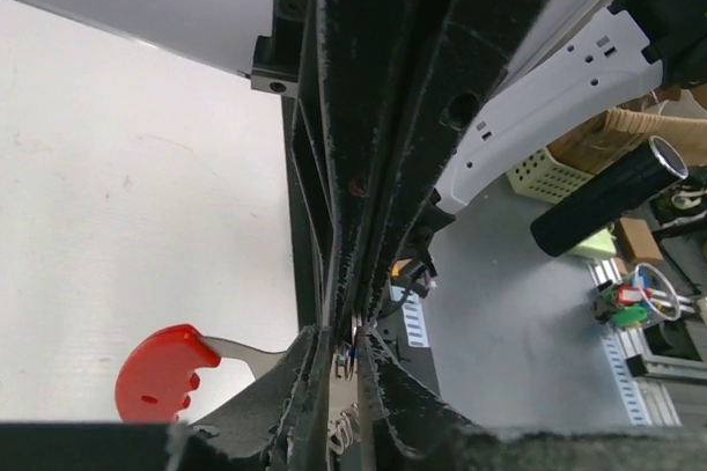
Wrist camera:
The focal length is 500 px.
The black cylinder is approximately 6.3 cm in width.
